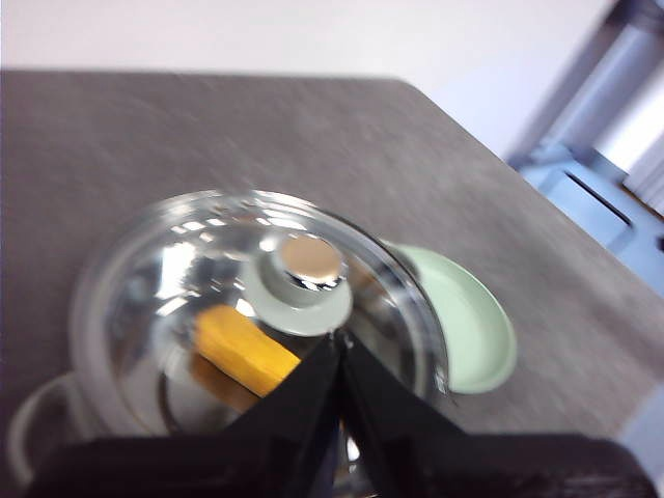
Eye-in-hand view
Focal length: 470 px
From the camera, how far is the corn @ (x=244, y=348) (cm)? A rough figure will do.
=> 31 cm
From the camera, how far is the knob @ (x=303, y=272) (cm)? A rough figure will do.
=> 26 cm
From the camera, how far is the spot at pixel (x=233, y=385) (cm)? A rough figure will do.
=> 33 cm
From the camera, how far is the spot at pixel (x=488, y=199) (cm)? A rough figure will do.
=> 81 cm
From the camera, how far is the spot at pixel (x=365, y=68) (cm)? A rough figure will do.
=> 99 cm
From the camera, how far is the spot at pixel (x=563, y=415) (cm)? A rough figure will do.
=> 53 cm
